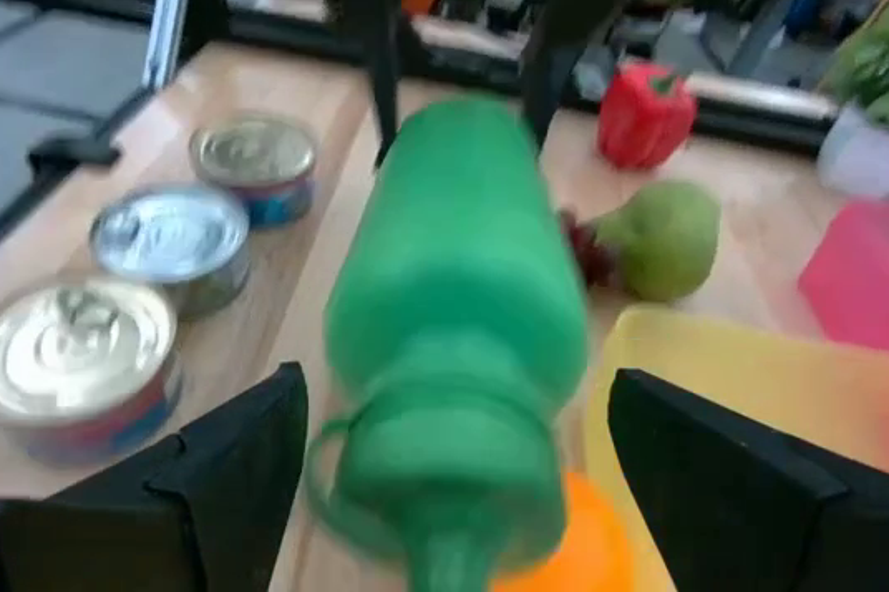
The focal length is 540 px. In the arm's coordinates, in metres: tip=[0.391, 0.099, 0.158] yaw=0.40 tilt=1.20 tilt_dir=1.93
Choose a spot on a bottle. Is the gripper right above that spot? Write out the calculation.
Bottle: pixel (455, 315)
Going straight down, the gripper lands at: (456, 386)
Error right in the image ≈ -0.003 m
Error up in the image ≈ 0.004 m
Image right, in the arm's axes = (cos(yaw), sin(yaw)) = (cos(0.40), sin(0.40)) = (0.921, 0.389)
Image up, in the arm's axes = (-sin(yaw), cos(yaw)) = (-0.389, 0.921)
Move = error right × image right + error up × image up = -0.003 × (0.921, 0.389) + 0.004 × (-0.389, 0.921) = (-0.004, 0.003) m
Target = tip + move = (0.391, 0.099) + (-0.004, 0.003) = (0.387, 0.102) m
Length of the move = √((-0.004)² + 0.003²) = 0.005 m
Lined up (within 0.02 m)? 0.005 < 0.02, so yes
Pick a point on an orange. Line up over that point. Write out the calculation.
Orange: pixel (591, 564)
Going straight down, the gripper lands at: (456, 386)
Error right in the image ≈ 0.065 m
Error up in the image ≈ 0.006 m, after correcting for the viewing angle (in raw pixels, the point is below the landing spot)
Image right, in the arm's axes = (cos(yaw), sin(yaw)) = (cos(0.40), sin(0.40)) = (0.921, 0.389)
Image up, in the arm's axes = (-sin(yaw), cos(yaw)) = (-0.389, 0.921)
Move = error right × image right + error up × image up = 0.065 × (0.921, 0.389) + 0.006 × (-0.389, 0.921) = (0.058, 0.031) m
Target = tip + move = (0.391, 0.099) + (0.058, 0.031) = (0.449, 0.130) m
Length of the move = √(0.058² + 0.031²) = 0.066 m
Lined up before the move (within 0.02 m)? 0.066 ≥ 0.02, so no
